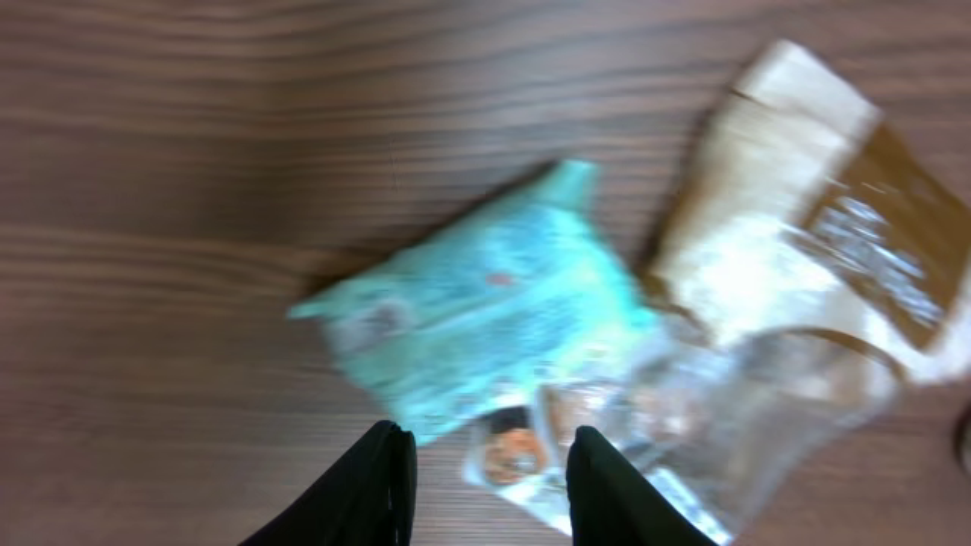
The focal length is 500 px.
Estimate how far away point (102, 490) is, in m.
0.228
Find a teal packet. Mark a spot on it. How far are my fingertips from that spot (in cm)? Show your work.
Where the fingertips would meet: pixel (482, 448), depth ≈ 9.5 cm
Teal packet: pixel (501, 310), depth ≈ 19.0 cm
Ahead = object depth - fingertip depth = 19.0 - 9.5 = 9.5 cm
Right of the fingertips ≈ 0.6 cm
Down from the fingertips ≈ -2.0 cm
Distance = √(ahead² + right² + down²) = √(9.5² + 0.6² + (-2.0)²) = 9.7 cm
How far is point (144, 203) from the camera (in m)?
0.191
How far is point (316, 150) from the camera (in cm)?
19.2
